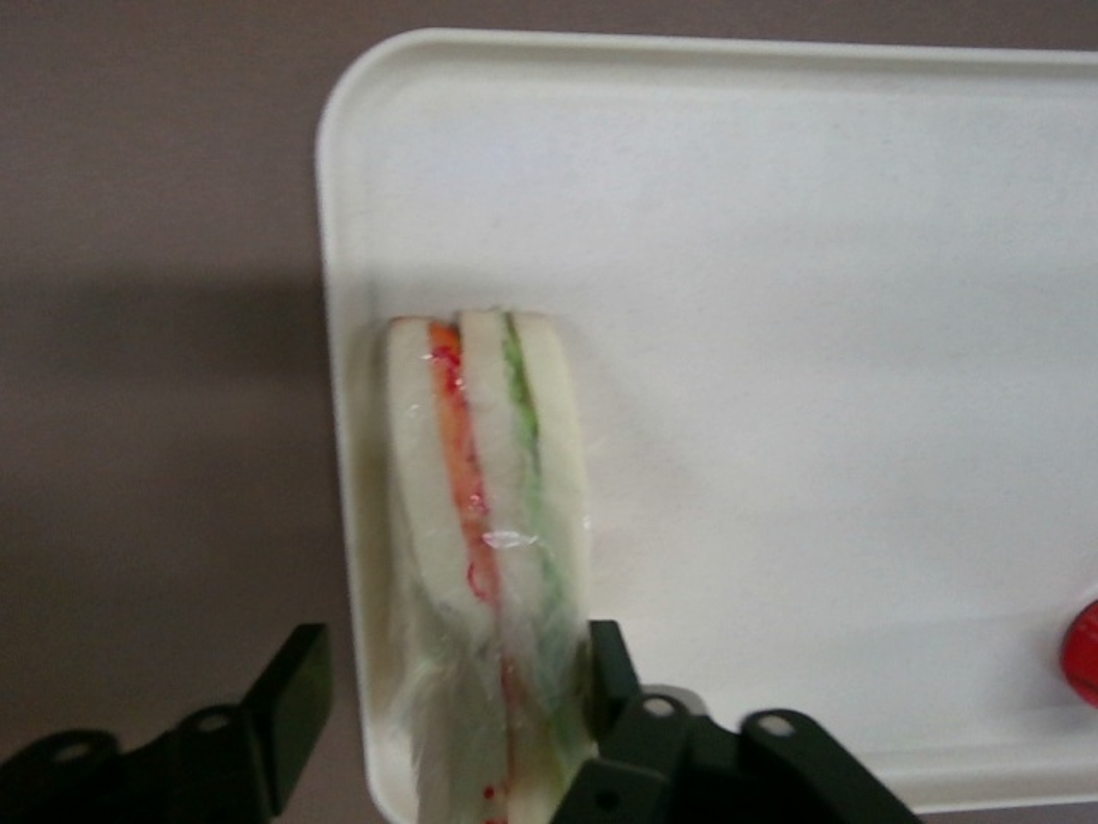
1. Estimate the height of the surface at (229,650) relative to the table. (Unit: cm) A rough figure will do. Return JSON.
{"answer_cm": 0}
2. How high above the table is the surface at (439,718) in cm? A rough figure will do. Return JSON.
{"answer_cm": 8}
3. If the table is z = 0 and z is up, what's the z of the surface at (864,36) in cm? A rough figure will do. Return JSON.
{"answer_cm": 0}
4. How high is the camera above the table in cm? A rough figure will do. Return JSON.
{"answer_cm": 21}
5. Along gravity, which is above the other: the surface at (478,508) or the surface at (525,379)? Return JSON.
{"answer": "surface at (478,508)"}
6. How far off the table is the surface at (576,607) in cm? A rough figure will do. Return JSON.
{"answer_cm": 8}
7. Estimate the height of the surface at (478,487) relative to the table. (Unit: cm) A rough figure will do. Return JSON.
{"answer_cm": 7}
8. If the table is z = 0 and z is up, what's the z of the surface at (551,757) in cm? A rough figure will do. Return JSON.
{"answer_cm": 9}
